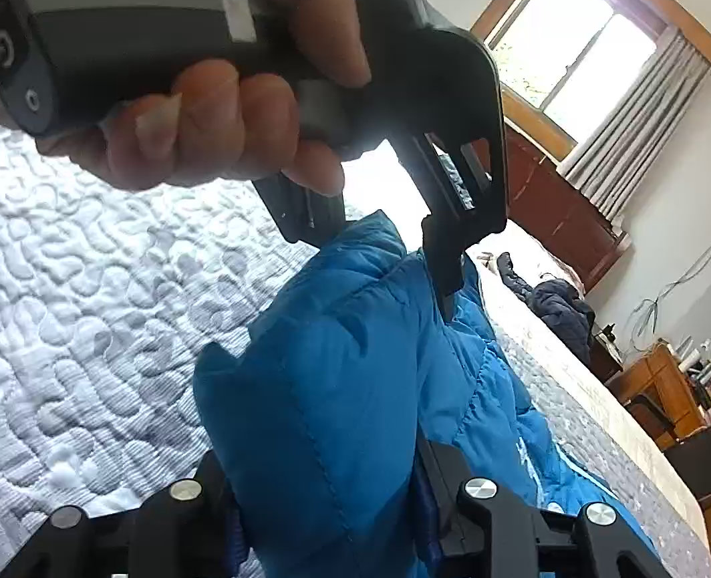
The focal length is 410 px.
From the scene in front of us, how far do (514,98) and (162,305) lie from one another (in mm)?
2892

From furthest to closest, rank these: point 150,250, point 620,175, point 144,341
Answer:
point 620,175 > point 150,250 > point 144,341

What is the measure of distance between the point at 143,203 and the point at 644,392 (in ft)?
9.856

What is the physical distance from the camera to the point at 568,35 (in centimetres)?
219.1

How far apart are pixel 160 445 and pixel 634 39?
3.308 metres

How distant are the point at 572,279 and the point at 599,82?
142.2 cm

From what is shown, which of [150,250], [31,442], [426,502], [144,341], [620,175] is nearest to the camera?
[426,502]

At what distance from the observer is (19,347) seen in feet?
0.498

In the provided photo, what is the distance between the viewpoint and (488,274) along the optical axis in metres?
0.622

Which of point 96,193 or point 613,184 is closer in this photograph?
point 96,193

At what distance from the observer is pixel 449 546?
0.063 m

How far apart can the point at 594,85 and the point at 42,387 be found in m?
3.136

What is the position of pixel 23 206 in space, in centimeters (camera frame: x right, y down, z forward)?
(-22.4, -5.9, 20.7)

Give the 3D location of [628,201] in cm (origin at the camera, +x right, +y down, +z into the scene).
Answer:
(188.4, -61.6, 232.3)

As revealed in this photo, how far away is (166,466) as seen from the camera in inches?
6.40

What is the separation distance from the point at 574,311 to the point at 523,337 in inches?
13.99

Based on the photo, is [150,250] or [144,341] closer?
[144,341]

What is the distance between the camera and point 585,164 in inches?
90.46

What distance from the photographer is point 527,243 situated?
2.309m

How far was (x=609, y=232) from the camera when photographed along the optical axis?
237.3 centimetres

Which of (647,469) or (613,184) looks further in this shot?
(613,184)

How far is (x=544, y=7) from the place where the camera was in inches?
85.66

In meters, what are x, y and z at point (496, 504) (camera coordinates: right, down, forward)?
(0.028, 0.041, 0.068)
